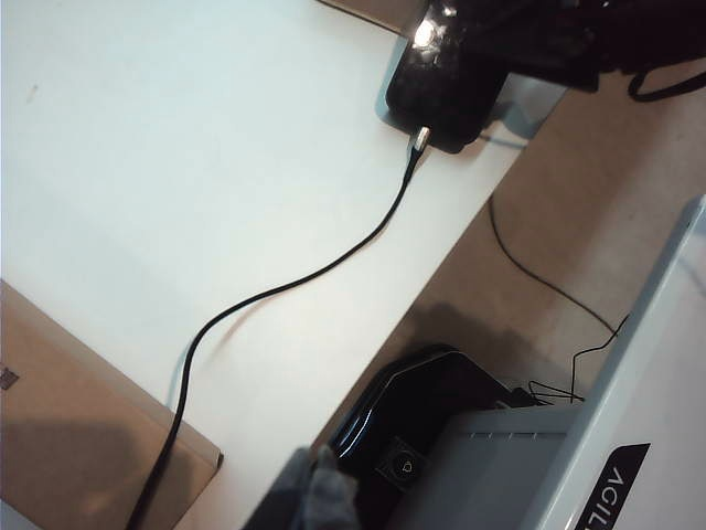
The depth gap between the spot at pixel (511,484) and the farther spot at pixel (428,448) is 0.36 m.
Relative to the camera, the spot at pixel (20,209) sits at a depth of 0.32 m.
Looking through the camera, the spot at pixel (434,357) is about 1.08 m away.
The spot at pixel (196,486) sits 0.26 m from the camera.
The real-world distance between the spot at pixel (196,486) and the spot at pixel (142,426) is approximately 0.04 m.
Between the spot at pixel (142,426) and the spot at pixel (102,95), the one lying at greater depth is the spot at pixel (102,95).
